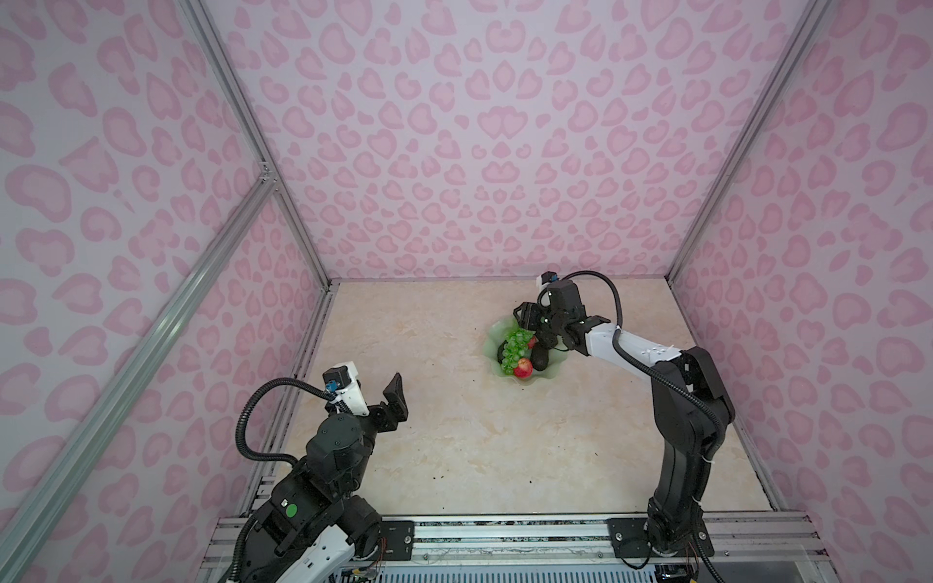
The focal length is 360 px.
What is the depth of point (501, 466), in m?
0.850
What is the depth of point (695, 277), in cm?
115.6
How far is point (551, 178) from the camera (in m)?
0.996
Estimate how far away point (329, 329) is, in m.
1.119
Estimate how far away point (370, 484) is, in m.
0.825
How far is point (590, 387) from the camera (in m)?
0.973
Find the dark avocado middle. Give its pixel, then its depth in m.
(539, 357), 0.968 m
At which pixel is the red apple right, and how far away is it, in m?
(524, 368), 0.961 m
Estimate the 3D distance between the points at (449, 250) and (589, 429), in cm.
67.4
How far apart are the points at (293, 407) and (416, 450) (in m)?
0.369
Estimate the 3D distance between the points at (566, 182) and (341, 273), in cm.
79.1
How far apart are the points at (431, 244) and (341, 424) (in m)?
0.758
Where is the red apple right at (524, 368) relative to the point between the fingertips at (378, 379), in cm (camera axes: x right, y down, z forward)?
31.2, 2.3, 26.5
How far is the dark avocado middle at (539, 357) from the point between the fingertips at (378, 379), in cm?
44.5
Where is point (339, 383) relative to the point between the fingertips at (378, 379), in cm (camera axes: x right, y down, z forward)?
-2.1, -2.0, -13.9
